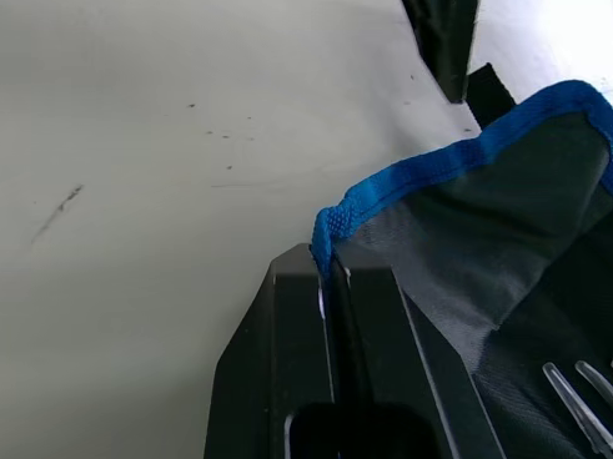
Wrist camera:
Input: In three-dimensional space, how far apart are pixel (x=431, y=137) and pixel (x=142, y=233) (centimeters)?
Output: 10.2 cm.
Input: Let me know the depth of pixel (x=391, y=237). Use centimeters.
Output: 12.1 cm.
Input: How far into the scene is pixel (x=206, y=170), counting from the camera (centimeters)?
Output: 13.0 cm.
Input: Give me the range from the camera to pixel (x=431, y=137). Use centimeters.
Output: 16.7 cm.
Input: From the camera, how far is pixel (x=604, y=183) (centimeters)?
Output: 15.9 cm.
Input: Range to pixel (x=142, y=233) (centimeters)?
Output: 11.4 cm.
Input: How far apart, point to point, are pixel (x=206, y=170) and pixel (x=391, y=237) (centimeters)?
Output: 5.2 cm.
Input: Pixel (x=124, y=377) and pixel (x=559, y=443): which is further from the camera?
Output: Pixel (x=559, y=443).
